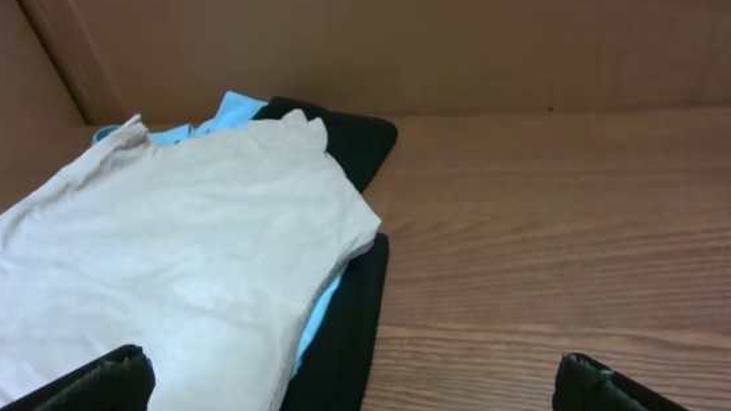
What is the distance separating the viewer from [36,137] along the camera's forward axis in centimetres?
60.1

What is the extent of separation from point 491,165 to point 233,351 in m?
0.340

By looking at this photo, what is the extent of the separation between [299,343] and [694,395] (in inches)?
9.24

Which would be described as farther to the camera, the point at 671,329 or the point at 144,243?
the point at 144,243

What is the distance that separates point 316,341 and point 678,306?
9.93 inches

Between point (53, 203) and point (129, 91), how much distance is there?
297 millimetres

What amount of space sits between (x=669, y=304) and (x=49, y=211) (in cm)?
50.7

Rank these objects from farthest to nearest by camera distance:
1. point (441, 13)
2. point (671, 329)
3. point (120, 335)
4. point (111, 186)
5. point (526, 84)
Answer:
point (526, 84) > point (441, 13) > point (111, 186) > point (671, 329) > point (120, 335)

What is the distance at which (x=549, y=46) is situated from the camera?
0.533 metres

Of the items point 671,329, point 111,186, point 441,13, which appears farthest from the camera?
point 441,13

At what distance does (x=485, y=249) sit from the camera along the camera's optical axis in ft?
1.182

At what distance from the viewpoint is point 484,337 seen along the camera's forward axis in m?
0.287

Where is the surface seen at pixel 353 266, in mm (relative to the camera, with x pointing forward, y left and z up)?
(340, 10, -49)

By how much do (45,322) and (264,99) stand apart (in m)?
0.418

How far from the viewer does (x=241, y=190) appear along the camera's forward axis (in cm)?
39.4

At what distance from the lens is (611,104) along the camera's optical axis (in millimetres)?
576

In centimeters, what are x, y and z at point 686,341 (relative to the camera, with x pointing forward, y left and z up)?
(27.3, -20.6, -8.7)

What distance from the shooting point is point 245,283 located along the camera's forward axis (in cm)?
29.5

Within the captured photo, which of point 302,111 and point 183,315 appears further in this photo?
point 302,111

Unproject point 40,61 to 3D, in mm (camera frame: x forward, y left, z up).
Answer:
(605, 469, 208)

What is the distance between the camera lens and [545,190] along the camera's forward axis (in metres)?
0.427

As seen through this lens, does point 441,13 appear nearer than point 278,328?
No

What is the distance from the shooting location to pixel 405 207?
420 millimetres
